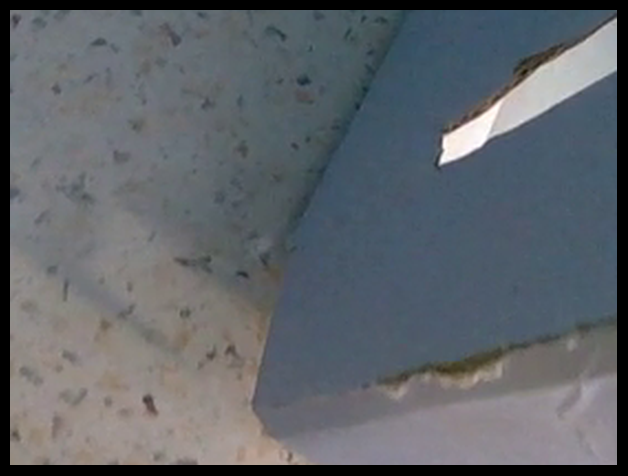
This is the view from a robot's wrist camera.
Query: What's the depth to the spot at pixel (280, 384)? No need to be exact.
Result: It's 128 millimetres away.
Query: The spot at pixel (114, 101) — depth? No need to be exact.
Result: It's roughly 151 millimetres from the lens.
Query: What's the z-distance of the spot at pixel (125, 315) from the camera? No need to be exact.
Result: It's about 140 millimetres away.
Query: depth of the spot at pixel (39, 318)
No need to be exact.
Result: 133 millimetres from the camera.
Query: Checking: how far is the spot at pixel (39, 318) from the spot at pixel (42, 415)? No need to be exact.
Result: I get 16 millimetres.
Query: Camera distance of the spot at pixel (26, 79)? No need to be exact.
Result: Approximately 144 millimetres.
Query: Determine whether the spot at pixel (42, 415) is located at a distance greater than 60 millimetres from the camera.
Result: Yes.
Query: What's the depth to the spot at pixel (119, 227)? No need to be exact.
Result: Roughly 144 millimetres from the viewpoint.
